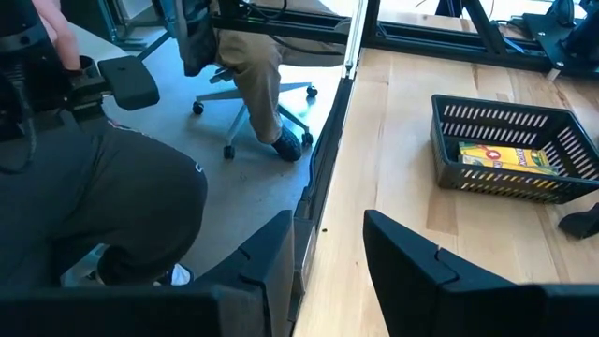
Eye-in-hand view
Compute the lateral displacement of the black basket at [474, 121] from the center of the fingertips. (Unit: cm) A rough figure will do. Reply in plain English. The sideways correction needed to align the end effector with the black basket at [474, 121] is 19 cm right.
Which way is the yellow crayon box at [525, 157] from the gripper, left or right? Reply in plain English. To bring the tool in line with the yellow crayon box at [525, 157], nudge it right.
How far ahead of your fingertips is the black basket at [474, 121], counting only the way the gripper faces? (Unit: cm) A rough figure will do. Reply in plain English. The forward offset of the black basket at [474, 121] from the gripper's fingertips along the approach axis is 26 cm.
Looking down the gripper's axis, how far ahead of the tips is the yellow crayon box at [525, 157]? (Unit: cm) A rough figure will do. Reply in plain English. The gripper's remaining advance to be level with the yellow crayon box at [525, 157] is 22 cm.
